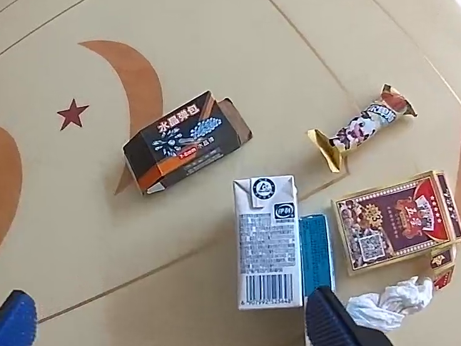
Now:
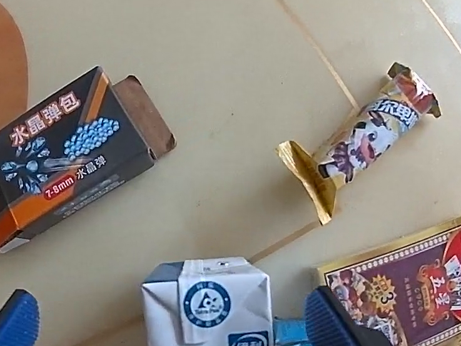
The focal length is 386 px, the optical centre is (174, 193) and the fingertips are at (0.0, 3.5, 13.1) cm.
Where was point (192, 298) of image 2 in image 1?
[256, 185]
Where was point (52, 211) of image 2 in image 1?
[182, 166]
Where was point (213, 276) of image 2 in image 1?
[267, 177]
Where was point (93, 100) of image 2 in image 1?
[206, 108]
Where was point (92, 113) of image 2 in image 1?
[206, 115]
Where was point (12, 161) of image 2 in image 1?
[159, 140]
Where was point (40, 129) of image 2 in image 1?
[176, 123]
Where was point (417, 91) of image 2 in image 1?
[394, 99]
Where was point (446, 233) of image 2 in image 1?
[416, 181]
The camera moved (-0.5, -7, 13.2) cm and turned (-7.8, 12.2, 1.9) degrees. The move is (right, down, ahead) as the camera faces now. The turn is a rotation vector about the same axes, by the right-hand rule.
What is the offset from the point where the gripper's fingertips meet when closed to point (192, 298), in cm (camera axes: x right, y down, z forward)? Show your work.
Same point in image 1: (256, 185)
Lens distortion: small
Corrected for the turn = (256, 185) rotated by (7.8, -12.2, -1.9) degrees = (172, 131)
Shift in y = 131 − 298 = -167 px
Pixels from centre = 131 − 193 = -62 px
Depth = (focal length × move down − pixels from centre × move ahead) / shift = (386 × (-7) − (-62) × 13.2) / (-167) = (-2702 − (-818.4)) / (-167) = -1883.6 / (-167) = 11.3 cm
Right of the camera = (x − centre x) × depth / focal length = (192 − 174) × 11.3 / 386 = 0.5 cm
Down from the camera = (y − centre y) × depth / focal length = (298 − 193) × 11.3 / 386 = 3.1 cm
Offset = (right, down, depth) − fingertips = (0.5, 3.1, 11.3) − (0.0, 3.5, 13.1) = (0.5, -0.4, -1.8) cm
Between the fingers? yes
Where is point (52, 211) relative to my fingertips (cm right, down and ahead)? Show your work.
Same point in image 1: (182, 166)
Lens distortion: small
Corrected for the turn = (182, 166) rotated by (7.8, -12.2, -1.9) degrees = (96, 112)
Shift in y = 112 − 211 = -99 px
Pixels from centre = 112 − 193 = -81 px
Depth = (focal length × move down − pixels from centre × move ahead) / shift = (386 × (-7) − (-81) × 13.2) / (-99) = (-2702 − (-1069.2)) / (-99) = -1632.8 / (-99) = 16.5 cm
Right of the camera ≈ -5.4 cm
Down from the camera ≈ 0.8 cm
Offset = (right, down, depth) − fingertips = (-5.4, 0.8, 16.5) − (0.0, 3.5, 13.1) = (-5.4, -2.7, 3.4) cm
Between the fingers? no
